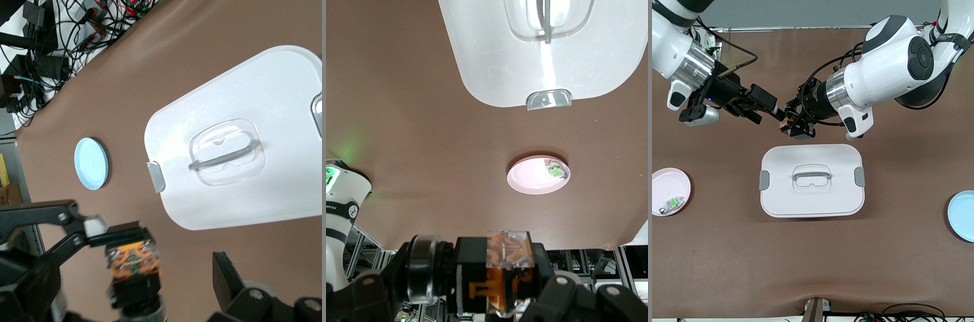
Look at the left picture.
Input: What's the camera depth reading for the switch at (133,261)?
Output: about 240 mm
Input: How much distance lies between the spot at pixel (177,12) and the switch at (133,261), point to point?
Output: about 581 mm
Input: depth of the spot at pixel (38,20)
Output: about 932 mm
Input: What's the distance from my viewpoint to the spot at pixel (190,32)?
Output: about 597 mm
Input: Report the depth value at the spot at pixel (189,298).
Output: about 719 mm
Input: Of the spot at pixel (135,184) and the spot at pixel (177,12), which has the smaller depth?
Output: the spot at pixel (177,12)
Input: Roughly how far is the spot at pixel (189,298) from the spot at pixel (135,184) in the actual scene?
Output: about 356 mm
